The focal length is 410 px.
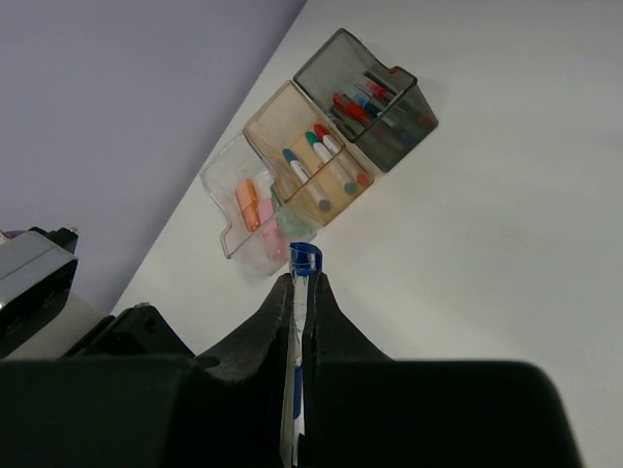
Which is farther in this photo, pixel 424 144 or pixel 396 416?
pixel 424 144

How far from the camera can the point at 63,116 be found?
1.757ft

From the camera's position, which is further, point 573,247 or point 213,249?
point 213,249

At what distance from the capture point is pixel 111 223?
0.619 meters

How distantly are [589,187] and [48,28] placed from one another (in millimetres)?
598

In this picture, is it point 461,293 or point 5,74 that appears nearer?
point 461,293

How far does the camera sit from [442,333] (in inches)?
12.28

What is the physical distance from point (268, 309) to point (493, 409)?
82 mm

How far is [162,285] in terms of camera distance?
577 millimetres

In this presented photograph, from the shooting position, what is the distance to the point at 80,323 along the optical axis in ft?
0.645

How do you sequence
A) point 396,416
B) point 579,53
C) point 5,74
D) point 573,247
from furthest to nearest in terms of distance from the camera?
1. point 5,74
2. point 579,53
3. point 573,247
4. point 396,416

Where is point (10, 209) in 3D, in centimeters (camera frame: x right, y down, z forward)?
(-39.1, -3.2, 53.5)

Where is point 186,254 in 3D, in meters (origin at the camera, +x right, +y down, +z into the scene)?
(-0.174, 0.029, 0.574)

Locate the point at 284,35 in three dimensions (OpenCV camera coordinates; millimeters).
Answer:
(-44, -326, 670)

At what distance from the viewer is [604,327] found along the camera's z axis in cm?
25.1

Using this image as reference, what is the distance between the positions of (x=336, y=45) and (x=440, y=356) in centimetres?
35.0

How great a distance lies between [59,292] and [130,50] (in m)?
0.486

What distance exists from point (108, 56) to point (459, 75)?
1.467 ft

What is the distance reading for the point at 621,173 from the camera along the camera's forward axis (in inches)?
11.07

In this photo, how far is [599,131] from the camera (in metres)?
0.302

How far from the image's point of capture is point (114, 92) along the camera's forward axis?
22.12 inches

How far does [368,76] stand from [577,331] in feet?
1.145

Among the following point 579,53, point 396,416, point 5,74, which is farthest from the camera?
point 5,74
